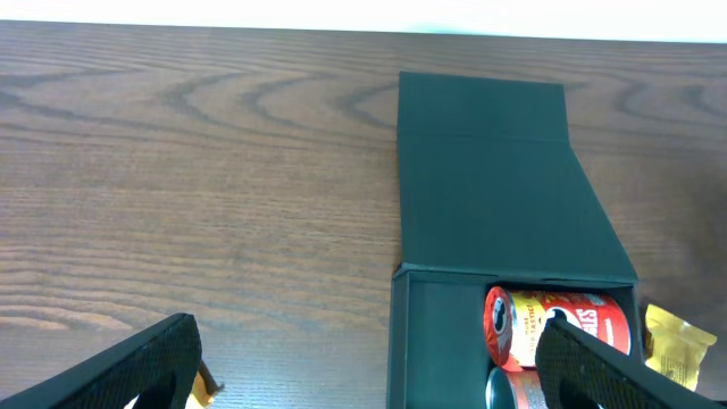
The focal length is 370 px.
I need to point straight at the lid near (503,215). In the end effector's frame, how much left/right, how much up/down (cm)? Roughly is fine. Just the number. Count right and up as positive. [13, -9]
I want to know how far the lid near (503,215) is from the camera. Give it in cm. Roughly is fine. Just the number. 34
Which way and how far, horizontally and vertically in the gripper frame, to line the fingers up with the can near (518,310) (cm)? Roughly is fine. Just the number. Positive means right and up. [13, -14]
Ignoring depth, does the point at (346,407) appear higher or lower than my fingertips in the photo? lower
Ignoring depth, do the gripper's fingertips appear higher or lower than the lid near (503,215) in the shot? lower
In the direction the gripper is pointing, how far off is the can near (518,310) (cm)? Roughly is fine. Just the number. 17
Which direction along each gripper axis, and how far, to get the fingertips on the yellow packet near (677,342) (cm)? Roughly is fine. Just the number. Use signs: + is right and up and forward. [31, -21, 19]
